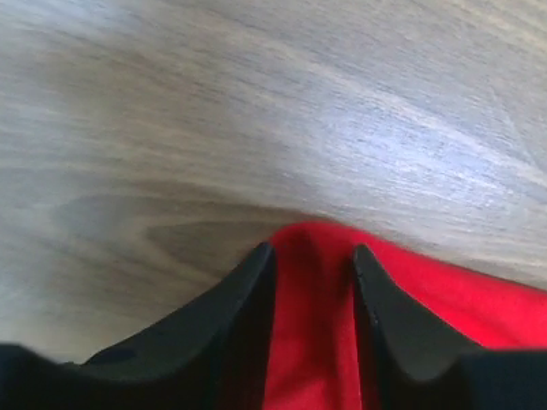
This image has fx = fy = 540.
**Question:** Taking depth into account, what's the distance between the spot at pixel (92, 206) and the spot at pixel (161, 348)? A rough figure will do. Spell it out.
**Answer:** seventy-five millimetres

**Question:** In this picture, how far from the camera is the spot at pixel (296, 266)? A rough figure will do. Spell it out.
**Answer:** one hundred sixty millimetres

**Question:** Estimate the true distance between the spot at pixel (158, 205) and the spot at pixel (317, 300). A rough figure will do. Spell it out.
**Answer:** fifty-five millimetres

